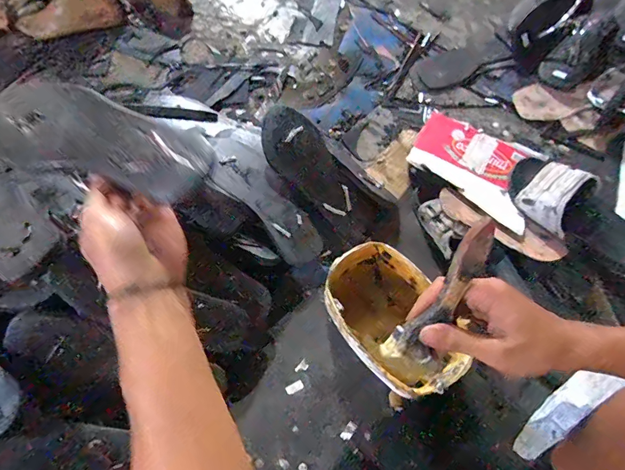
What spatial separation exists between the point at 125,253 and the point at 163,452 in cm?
13.7

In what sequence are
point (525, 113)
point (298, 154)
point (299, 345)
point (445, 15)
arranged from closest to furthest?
1. point (299, 345)
2. point (298, 154)
3. point (525, 113)
4. point (445, 15)

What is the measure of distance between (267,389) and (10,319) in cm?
31.0

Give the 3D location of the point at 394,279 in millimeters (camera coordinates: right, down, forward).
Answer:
(114, 61, 531)

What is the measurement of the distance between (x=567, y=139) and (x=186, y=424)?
2.650 feet

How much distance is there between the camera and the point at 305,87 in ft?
2.588

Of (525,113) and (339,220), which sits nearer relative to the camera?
(339,220)

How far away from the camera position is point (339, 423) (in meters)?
0.518

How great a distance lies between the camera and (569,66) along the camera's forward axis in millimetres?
827

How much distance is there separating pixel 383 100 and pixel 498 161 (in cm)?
25.0

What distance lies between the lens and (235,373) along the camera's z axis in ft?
1.704

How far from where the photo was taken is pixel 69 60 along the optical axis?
797mm

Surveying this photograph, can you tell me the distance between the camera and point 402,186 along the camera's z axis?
2.185 ft

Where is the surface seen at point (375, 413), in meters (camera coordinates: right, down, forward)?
(0.085, 0.243, 0.525)

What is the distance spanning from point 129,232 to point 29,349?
0.241m

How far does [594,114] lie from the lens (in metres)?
0.752

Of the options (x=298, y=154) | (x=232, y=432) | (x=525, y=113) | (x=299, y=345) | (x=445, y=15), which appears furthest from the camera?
(x=445, y=15)

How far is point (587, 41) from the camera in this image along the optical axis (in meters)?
0.799

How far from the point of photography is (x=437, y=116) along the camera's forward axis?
744 millimetres

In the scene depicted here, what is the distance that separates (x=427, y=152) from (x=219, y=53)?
1.601ft

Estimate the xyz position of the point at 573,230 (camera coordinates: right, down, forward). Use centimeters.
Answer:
(41.0, -0.7, 60.4)

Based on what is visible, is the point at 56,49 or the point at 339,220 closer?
the point at 339,220
